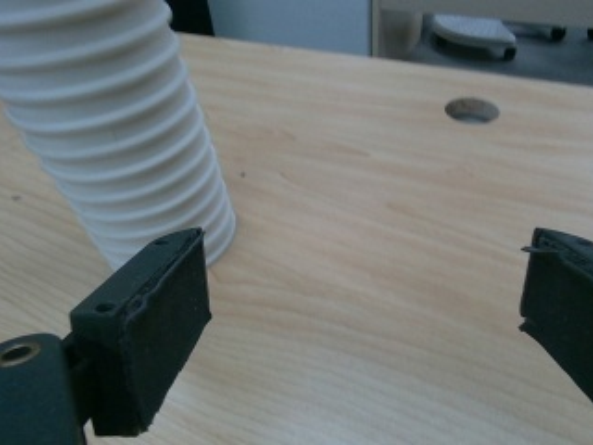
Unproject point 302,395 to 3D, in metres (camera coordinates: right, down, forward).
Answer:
(0.003, 0.084, 0.194)

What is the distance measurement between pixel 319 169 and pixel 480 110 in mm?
170

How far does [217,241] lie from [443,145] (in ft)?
0.66

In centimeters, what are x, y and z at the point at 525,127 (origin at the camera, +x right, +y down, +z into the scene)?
(20.0, -8.3, 33.5)

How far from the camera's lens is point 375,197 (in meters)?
0.29

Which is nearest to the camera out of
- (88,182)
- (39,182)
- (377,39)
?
(88,182)

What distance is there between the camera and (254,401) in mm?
196

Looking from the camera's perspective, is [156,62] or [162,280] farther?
[156,62]

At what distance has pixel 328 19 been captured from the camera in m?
1.55

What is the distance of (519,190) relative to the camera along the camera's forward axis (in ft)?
0.92

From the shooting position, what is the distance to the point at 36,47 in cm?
16.1

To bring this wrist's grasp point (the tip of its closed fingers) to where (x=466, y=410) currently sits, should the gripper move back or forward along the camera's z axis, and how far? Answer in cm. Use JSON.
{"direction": "forward", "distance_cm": 6.7}

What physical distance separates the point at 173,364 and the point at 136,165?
14.1cm

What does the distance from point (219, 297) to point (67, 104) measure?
0.13m

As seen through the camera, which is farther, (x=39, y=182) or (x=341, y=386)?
(x=39, y=182)

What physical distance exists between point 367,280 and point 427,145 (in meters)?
0.15

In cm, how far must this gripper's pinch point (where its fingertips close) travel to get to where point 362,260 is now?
14.1

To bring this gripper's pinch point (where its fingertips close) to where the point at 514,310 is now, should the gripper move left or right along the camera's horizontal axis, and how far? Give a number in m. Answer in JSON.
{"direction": "right", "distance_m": 0.102}

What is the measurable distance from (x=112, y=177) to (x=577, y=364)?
196 millimetres

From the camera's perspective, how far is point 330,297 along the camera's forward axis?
23.3 cm

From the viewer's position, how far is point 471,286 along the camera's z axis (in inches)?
8.89

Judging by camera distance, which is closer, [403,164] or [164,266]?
[164,266]

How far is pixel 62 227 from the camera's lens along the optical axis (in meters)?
0.31

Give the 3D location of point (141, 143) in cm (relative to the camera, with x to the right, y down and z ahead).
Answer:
(-7.2, -3.7, 19.5)

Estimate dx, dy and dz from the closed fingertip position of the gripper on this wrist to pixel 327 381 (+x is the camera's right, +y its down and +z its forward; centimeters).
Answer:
(-0.3, 7.0, 8.7)

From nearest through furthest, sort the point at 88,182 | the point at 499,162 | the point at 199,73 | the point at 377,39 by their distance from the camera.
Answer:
the point at 88,182, the point at 499,162, the point at 199,73, the point at 377,39

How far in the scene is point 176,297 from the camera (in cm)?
8.3
